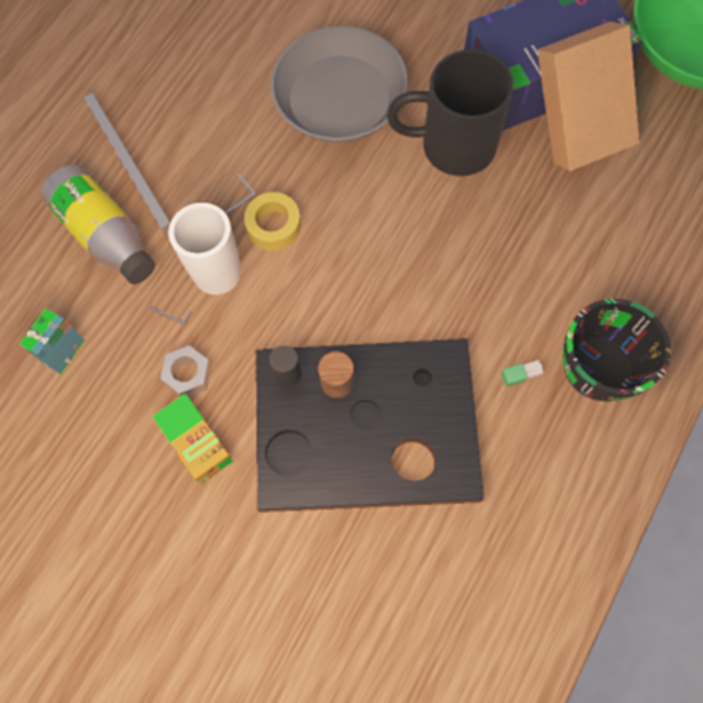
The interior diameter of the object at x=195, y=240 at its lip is 4.5 cm.
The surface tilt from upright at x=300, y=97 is 90°.
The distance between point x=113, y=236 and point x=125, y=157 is 10.6 cm.
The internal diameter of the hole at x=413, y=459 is 3.7 cm.
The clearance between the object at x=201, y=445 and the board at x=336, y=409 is 2.2 cm.
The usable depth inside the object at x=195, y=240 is 7.7 cm.
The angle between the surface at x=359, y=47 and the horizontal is 55°.
